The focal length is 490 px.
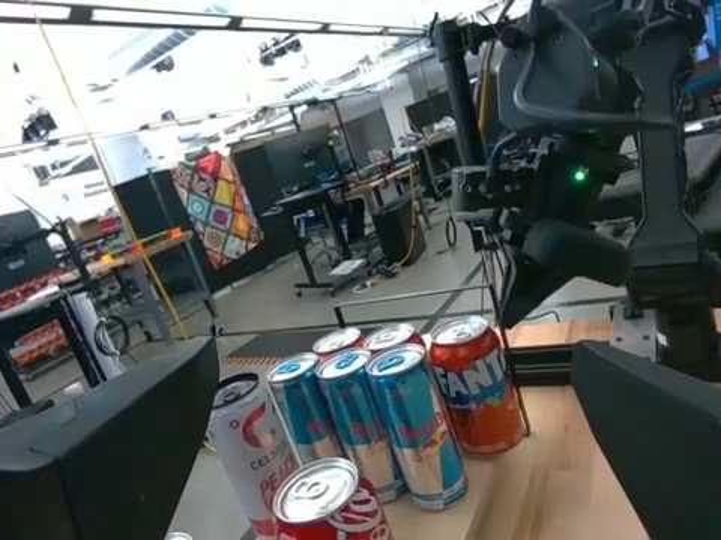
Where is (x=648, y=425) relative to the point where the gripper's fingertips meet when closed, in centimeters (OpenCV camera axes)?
(4.1, 0.7, -2.6)

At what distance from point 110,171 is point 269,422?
5572mm

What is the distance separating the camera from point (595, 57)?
29.2 centimetres

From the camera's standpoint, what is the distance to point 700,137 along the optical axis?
1.013 meters

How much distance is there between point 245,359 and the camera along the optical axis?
3581mm

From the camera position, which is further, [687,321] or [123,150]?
[123,150]

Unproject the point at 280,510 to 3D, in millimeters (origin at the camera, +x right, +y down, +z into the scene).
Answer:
(-47, 142, 282)

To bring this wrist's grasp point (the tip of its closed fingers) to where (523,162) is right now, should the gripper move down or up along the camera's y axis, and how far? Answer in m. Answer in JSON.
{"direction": "up", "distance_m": 0.100}

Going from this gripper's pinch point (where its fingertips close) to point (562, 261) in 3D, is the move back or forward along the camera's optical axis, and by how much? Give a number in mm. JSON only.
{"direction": "forward", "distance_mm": 204}

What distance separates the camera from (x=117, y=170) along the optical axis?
521.1 centimetres

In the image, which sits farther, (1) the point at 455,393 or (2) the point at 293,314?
(2) the point at 293,314

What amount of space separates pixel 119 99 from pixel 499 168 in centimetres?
569.4

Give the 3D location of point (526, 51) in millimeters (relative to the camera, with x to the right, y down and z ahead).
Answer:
(105, -139, 310)

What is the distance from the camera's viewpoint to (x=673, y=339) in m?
0.537

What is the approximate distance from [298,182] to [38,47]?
122.77 inches

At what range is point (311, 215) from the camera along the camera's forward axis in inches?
187.40

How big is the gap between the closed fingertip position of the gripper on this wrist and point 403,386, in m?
0.284

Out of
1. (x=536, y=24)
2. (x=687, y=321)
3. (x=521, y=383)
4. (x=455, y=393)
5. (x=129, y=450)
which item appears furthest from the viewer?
(x=521, y=383)

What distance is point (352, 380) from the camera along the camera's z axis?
1.339 ft

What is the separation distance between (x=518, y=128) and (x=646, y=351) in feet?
1.301

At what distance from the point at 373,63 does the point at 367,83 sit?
22.5 centimetres

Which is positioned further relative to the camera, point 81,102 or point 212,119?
point 212,119

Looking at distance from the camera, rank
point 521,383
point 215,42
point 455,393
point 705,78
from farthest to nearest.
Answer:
1. point 215,42
2. point 705,78
3. point 521,383
4. point 455,393

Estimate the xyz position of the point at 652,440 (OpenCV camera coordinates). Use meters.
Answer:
(0.050, 0.029, 0.083)

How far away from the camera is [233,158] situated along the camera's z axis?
5.796 metres

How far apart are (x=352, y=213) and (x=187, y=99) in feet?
7.573

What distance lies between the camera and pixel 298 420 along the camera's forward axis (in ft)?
1.465
